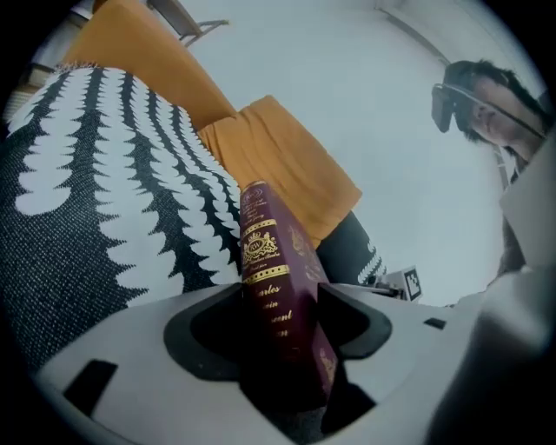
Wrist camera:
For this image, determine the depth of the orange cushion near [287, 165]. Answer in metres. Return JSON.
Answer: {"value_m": 0.349}
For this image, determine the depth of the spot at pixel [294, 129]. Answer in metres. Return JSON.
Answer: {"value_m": 0.363}
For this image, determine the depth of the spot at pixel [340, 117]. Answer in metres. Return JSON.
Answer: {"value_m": 0.568}
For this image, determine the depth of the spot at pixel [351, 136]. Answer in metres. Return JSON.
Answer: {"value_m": 0.586}
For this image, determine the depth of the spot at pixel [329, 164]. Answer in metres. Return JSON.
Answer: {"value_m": 0.402}
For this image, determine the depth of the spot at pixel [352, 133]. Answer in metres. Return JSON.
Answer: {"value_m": 0.582}
